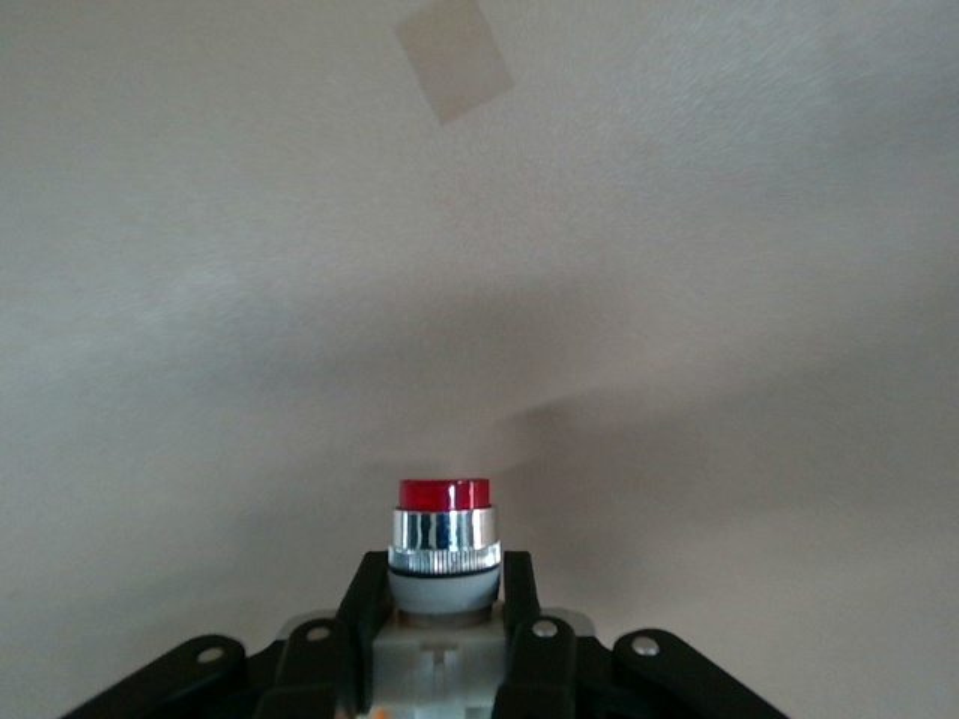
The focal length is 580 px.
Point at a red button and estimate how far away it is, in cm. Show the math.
Pixel: (421, 495)
Edges: (400, 496), (488, 494)
Span in the image = √((488 − 400)² + (496 − 494)²) = 88 px
Real span ≈ 2.3 cm
Depth = focal length × real span / span in the image = 580 × 2.3 / 88 = 15.2 cm
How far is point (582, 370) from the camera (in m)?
0.177
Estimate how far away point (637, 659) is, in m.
0.105
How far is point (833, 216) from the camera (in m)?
0.159
